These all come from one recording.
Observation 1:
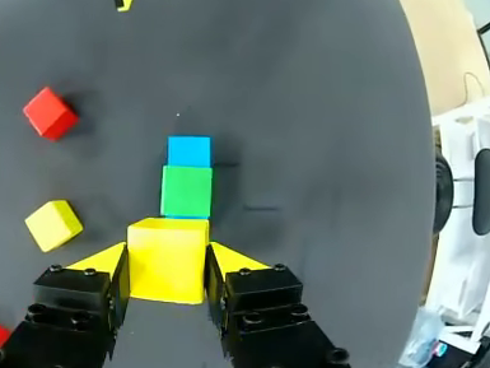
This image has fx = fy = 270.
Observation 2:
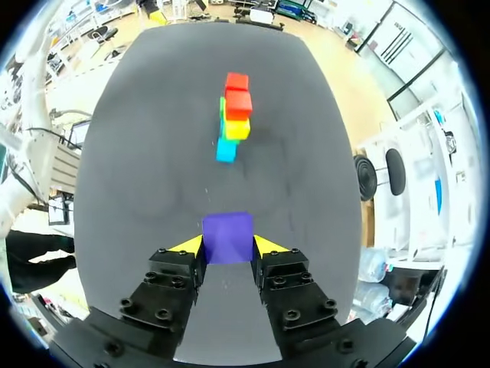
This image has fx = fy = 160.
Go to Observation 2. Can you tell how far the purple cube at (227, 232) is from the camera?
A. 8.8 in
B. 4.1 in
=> B
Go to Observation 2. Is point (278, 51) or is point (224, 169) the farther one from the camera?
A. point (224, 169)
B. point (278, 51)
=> B
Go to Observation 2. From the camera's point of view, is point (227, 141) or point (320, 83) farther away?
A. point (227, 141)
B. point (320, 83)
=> B
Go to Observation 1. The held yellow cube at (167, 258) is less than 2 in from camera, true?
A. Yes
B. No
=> B
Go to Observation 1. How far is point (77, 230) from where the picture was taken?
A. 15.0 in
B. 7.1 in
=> B
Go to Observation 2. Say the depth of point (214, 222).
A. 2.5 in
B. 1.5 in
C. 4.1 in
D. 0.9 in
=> C
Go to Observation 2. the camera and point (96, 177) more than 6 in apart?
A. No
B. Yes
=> B
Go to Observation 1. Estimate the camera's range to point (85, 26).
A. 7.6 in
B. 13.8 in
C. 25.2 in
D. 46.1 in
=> A
